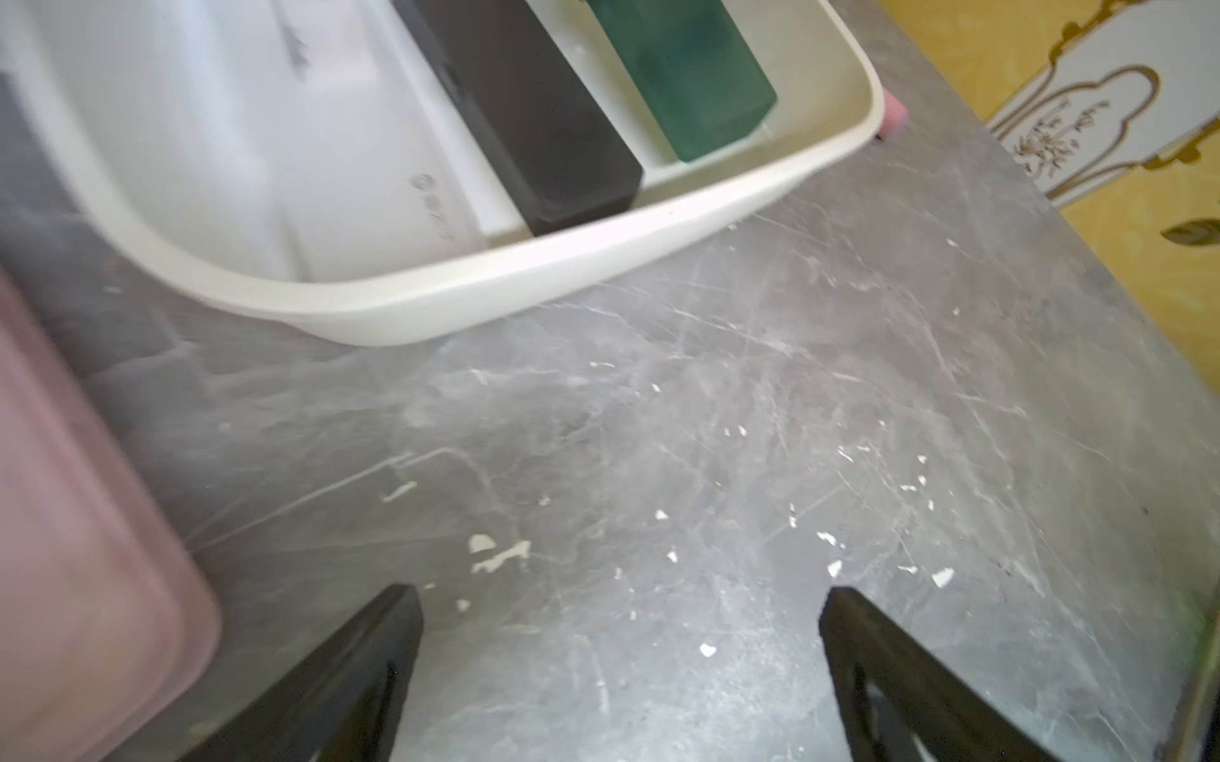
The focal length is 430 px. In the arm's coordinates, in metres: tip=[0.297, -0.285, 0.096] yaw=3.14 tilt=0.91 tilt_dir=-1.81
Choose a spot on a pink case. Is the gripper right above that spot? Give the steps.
Pink case: at (108, 601)
Where the gripper would land: (549, 590)
Gap right in the picture ≈ -0.130 m
Gap up in the picture ≈ 0.001 m
Picture right, in the arm's axes = (cos(yaw), sin(yaw)) = (cos(3.14), sin(3.14)) = (-1.000, 0.002)
Picture up, in the arm's axes = (-sin(yaw), cos(yaw)) = (-0.002, -1.000)
Move = gap right × picture right + gap up × picture up = -0.130 × (-1.000, 0.002) + 0.001 × (-0.002, -1.000) = (0.130, -0.001) m
New position = tip + move = (0.297, -0.285) + (0.130, -0.001) = (0.427, -0.286) m
Distance to move = √(0.130² + (-0.001)²) = 0.130 m
Lined up (within 0.02 m)? 0.130 ≥ 0.02, so no
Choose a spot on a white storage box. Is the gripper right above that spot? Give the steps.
White storage box: at (290, 178)
Where the gripper would land: (549, 590)
Gap right in the picture ≈ -0.130 m
Gap up in the picture ≈ 0.162 m
Picture right, in the arm's axes = (cos(yaw), sin(yaw)) = (cos(3.14), sin(3.14)) = (-1.000, 0.002)
Picture up, in the arm's axes = (-sin(yaw), cos(yaw)) = (-0.002, -1.000)
Move = gap right × picture right + gap up × picture up = -0.130 × (-1.000, 0.002) + 0.162 × (-0.002, -1.000) = (0.130, -0.162) m
New position = tip + move = (0.297, -0.285) + (0.130, -0.162) = (0.427, -0.447) m
Distance to move = √(0.130² + (-0.162)²) = 0.208 m
Lined up (within 0.02 m)? 0.208 ≥ 0.02, so no
